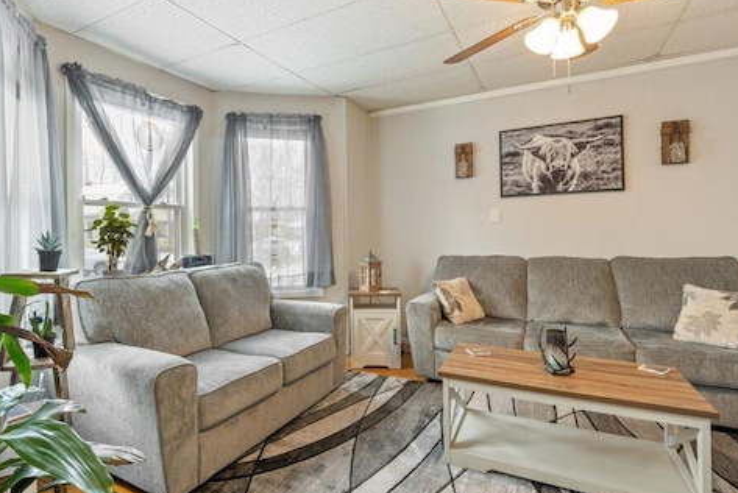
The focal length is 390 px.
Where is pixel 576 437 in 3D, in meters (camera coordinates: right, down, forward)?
(1.00, 0.93, 2.11)

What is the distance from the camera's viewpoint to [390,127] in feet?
13.5

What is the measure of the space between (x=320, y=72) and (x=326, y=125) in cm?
71

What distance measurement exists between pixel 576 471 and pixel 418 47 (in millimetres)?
2560

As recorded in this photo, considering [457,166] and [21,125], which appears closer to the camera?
[21,125]

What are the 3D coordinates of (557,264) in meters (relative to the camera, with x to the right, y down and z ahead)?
(1.47, 0.13, 3.31)

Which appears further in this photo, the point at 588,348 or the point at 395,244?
the point at 395,244

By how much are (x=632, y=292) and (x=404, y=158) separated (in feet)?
7.22

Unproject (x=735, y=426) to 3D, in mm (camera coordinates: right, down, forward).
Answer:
(1954, 959, 2397)

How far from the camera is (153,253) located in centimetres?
273

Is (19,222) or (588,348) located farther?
(588,348)

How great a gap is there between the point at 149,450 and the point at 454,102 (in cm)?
359

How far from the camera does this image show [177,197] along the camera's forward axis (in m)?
3.19

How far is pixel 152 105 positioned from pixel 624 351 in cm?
362

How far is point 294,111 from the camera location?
3652mm

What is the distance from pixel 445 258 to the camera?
11.9 ft

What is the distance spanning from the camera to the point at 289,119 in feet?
11.7

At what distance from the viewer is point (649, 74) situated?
127 inches

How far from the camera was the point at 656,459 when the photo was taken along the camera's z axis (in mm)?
1938

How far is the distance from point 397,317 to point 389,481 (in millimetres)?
1569

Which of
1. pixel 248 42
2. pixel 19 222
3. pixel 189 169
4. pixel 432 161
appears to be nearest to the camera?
pixel 19 222

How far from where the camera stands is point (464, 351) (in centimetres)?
236

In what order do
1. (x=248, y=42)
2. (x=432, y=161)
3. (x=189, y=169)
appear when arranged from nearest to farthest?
(x=248, y=42)
(x=189, y=169)
(x=432, y=161)
